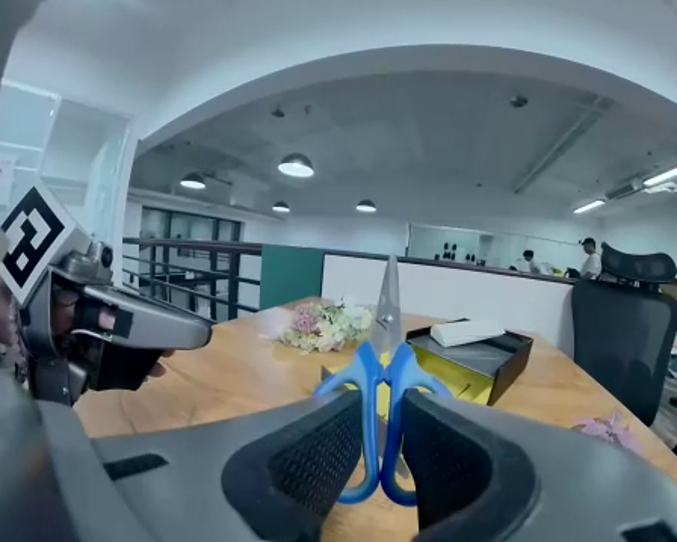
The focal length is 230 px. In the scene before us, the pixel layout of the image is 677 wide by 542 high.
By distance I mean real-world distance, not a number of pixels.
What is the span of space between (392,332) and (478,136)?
427.5cm

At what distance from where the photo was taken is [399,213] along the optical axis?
5.130m

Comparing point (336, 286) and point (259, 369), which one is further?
point (336, 286)

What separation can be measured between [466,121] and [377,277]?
339.8 centimetres

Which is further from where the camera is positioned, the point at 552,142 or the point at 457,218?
the point at 457,218

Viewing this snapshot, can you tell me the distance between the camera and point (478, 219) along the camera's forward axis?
4.415 m

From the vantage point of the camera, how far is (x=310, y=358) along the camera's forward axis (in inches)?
18.37

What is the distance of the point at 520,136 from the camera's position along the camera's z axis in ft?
8.604

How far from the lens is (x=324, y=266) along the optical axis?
1055 mm

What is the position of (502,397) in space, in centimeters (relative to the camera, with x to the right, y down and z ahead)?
(28.8, 23.2, 31.1)

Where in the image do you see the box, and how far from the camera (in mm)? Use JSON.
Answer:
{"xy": [475, 352], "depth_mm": 374}

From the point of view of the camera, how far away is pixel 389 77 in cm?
235.3

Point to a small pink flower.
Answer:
[602, 426]

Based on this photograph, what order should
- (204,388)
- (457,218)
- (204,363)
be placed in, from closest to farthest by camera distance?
(204,388)
(204,363)
(457,218)

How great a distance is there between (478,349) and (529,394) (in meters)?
0.139

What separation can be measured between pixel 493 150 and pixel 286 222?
5.099 meters

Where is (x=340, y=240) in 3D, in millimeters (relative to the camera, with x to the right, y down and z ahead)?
(47, -744, 5630)

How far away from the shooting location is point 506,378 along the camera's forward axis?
0.315 metres

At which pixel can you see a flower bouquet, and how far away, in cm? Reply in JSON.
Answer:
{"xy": [325, 323], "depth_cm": 51.3}

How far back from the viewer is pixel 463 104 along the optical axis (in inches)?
97.25
